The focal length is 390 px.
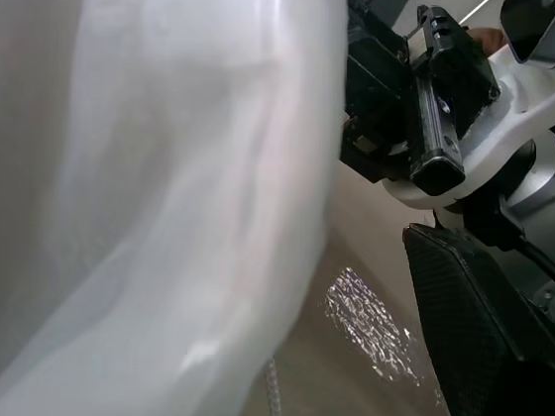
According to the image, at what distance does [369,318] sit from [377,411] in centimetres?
4.1

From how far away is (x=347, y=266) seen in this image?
179 millimetres

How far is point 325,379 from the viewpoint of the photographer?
130 mm

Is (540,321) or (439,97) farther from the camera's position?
(439,97)

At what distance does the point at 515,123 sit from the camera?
0.376ft

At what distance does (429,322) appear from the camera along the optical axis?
0.255ft

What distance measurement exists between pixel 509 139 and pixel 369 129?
4.2cm

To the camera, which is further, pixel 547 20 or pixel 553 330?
pixel 547 20

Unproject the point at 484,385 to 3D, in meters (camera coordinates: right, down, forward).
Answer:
(0.032, 0.028, 0.060)

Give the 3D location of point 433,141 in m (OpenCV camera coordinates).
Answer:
(0.041, -0.018, 0.104)

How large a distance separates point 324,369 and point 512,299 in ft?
0.273

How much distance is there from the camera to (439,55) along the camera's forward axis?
10.8 cm

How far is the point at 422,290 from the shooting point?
0.275 ft

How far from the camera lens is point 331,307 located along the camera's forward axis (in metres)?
0.155

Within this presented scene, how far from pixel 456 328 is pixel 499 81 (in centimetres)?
8.7

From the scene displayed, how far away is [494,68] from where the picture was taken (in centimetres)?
12.2

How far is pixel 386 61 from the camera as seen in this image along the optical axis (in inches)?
4.64

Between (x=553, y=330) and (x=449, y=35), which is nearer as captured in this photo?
(x=553, y=330)

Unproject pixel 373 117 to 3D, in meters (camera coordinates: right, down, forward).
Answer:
(0.031, -0.029, 0.126)

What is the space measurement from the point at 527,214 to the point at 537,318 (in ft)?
0.349

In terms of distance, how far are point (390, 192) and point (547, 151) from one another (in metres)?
0.059
